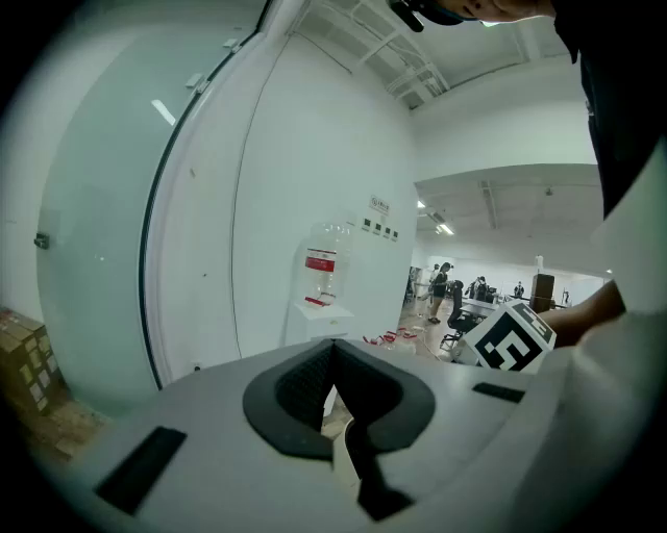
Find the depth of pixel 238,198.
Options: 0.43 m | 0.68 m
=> 0.68 m
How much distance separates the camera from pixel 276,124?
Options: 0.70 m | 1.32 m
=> 0.70 m
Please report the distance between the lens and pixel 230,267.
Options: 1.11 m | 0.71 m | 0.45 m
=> 0.71 m
